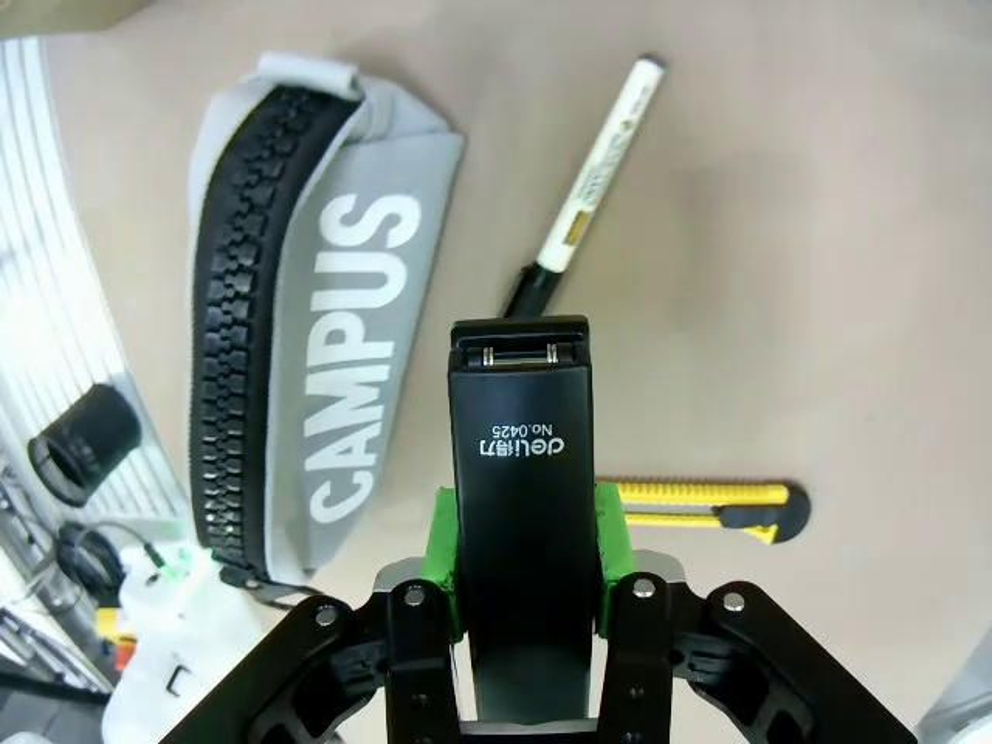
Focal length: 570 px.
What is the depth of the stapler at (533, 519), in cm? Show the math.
Actual size ≈ 2.9 cm
Edges: (459, 523), (595, 517)
Size in pixels = √((595 − 459)² + (523 − 517)²) = 136 px
Distance from the camera = focal length × actual size / size in pixels = 570 × 2.9 / 136 = 12.2 cm
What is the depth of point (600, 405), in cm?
25.0
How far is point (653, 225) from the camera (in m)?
0.209
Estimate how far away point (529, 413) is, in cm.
11.4
